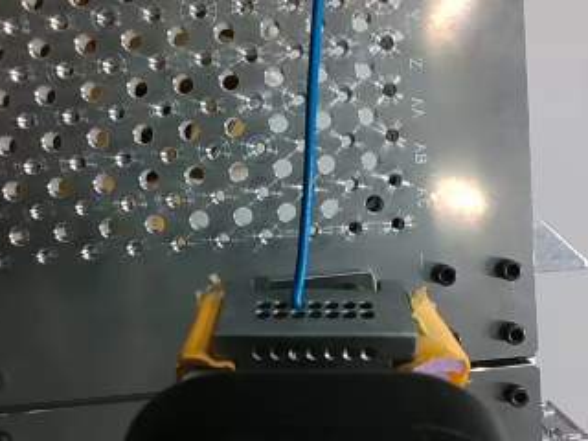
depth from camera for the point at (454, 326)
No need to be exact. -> 26 cm.
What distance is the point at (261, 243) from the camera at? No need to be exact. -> 25 cm.
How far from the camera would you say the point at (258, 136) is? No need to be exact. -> 25 cm.
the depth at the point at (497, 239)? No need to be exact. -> 25 cm.
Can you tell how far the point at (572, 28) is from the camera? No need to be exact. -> 26 cm.
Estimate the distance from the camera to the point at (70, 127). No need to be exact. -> 25 cm.
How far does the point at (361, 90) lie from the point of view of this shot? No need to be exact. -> 25 cm.
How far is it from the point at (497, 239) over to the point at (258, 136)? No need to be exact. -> 12 cm.
